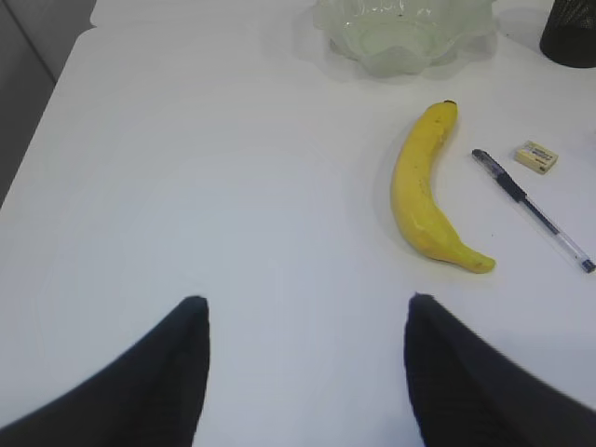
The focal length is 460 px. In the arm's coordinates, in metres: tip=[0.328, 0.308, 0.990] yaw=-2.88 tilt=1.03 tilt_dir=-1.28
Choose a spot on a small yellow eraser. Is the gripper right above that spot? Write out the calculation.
Small yellow eraser: pixel (536, 156)
Where the gripper would land: below the picture
Offset right in the picture ≈ 0.214 m
Offset up in the picture ≈ 0.261 m
Picture right, in the arm's axes = (cos(yaw), sin(yaw)) = (cos(-2.88), sin(-2.88)) = (-0.966, -0.259)
Picture up, in the arm's axes = (-sin(yaw), cos(yaw)) = (0.259, -0.966)
Move = offset right · picture right + offset up · picture up = 0.214 · (-0.966, -0.259) + 0.261 · (0.259, -0.966) = (-0.139, -0.308) m
Goal = tip + move = (0.328, 0.308) + (-0.139, -0.308) = (0.189, 0.000) m
Distance to move = √((-0.139)² + (-0.308)²) = 0.338 m
Lined up (within 0.02 m)? 0.338 ≥ 0.02, so no
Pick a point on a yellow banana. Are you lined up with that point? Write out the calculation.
Yellow banana: pixel (423, 191)
Where the gripper would land: below the picture
Offset right in the picture ≈ 0.095 m
Offset up in the picture ≈ 0.204 m
Picture right, in the arm's axes = (cos(yaw), sin(yaw)) = (cos(-2.88), sin(-2.88)) = (-0.966, -0.259)
Picture up, in the arm's axes = (-sin(yaw), cos(yaw)) = (0.259, -0.966)
Move = offset right · picture right + offset up · picture up = 0.095 · (-0.966, -0.259) + 0.204 · (0.259, -0.966) = (-0.039, -0.222) m
Goal = tip + move = (0.328, 0.308) + (-0.039, -0.222) = (0.289, 0.086) m
Distance to move = √((-0.039)² + (-0.222)²) = 0.225 m
Lined up (within 0.02 m)? 0.225 ≥ 0.02, so no
